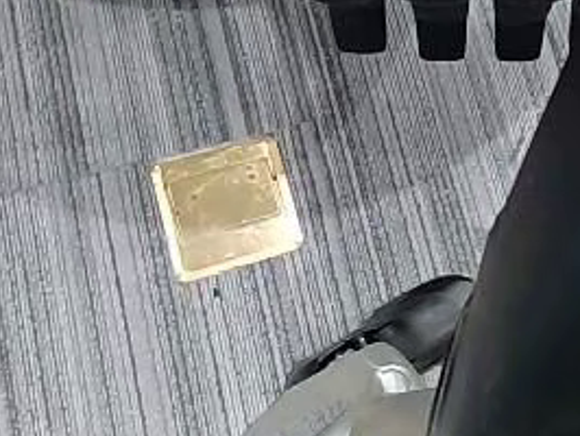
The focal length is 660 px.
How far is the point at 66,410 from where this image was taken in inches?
25.86

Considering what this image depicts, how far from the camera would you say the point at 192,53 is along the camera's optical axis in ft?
2.212

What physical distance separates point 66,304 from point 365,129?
0.298 metres

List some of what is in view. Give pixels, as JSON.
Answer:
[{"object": "brass floor plate", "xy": [223, 206]}]

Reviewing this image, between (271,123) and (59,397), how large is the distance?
0.290m

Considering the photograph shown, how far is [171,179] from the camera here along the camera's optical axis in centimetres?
66.2

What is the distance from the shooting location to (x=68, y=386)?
65.8 centimetres

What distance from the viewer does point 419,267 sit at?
0.621m

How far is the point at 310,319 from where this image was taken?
631 millimetres

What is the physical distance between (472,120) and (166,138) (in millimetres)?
287

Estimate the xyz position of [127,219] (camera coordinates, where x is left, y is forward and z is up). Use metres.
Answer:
(0.138, 0.664, 0.001)

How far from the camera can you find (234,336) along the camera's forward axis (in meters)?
0.640

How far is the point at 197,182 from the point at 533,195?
1.982 feet

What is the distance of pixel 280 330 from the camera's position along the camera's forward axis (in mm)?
634

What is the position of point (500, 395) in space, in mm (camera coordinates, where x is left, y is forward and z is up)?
(-23, 74, -20)
